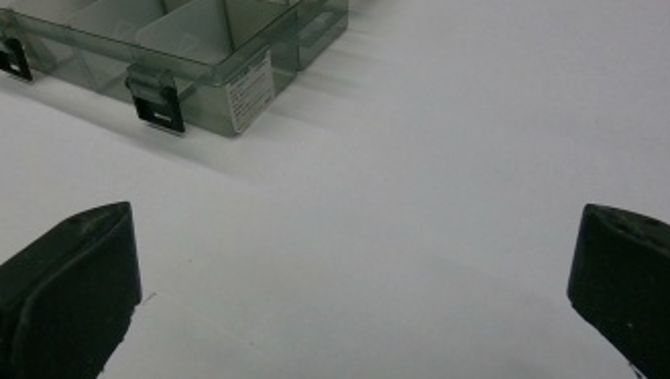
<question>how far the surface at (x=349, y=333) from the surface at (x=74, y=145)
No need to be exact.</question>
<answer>16 centimetres.</answer>
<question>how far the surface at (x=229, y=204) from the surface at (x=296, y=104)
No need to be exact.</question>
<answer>7 centimetres.</answer>
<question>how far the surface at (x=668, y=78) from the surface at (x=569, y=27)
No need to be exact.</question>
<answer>7 centimetres.</answer>
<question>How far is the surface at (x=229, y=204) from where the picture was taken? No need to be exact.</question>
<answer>18 centimetres.</answer>
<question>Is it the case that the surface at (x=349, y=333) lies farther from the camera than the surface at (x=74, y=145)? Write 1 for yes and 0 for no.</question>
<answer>0</answer>
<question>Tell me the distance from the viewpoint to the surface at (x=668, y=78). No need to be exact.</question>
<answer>24 centimetres.</answer>
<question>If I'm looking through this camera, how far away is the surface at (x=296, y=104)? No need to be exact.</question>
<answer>23 centimetres.</answer>
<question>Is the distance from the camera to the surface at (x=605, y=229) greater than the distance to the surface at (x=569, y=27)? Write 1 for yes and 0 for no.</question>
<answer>0</answer>
